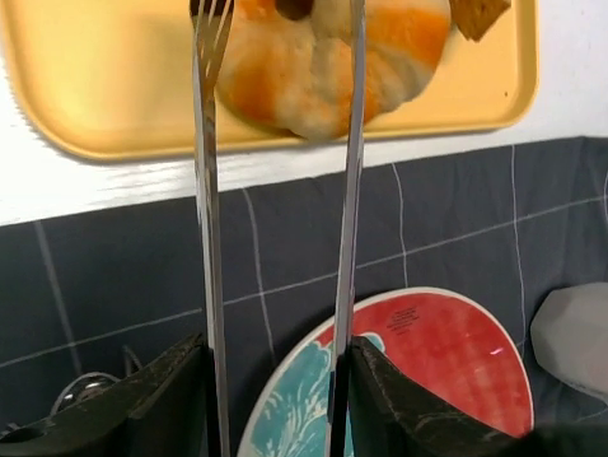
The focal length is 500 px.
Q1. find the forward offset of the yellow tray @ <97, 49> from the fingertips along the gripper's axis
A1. about 5.6 in

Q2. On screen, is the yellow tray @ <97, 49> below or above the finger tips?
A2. above

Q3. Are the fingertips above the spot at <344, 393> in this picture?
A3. yes

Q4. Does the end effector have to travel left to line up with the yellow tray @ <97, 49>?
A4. yes

